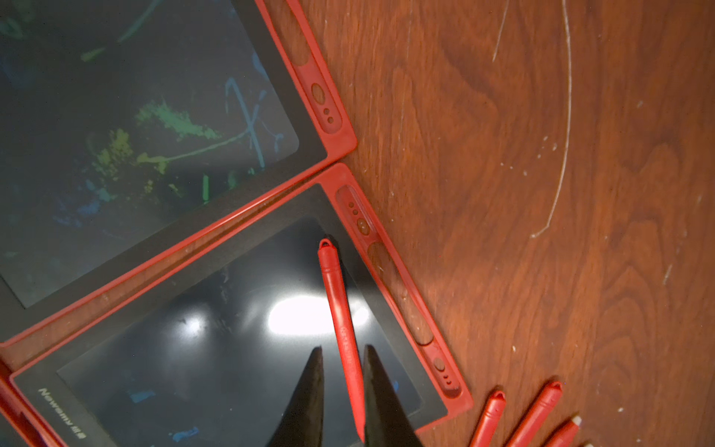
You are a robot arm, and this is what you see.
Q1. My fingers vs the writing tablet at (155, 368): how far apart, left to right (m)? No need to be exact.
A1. 0.11 meters to the left.

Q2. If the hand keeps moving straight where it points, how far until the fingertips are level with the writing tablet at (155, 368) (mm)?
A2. Around 26 millimeters to go.

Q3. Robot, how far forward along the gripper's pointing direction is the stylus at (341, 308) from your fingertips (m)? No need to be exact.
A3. The stylus at (341, 308): 0.03 meters.

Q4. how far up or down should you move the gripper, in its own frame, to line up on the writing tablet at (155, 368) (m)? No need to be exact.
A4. Move 0.04 meters down.

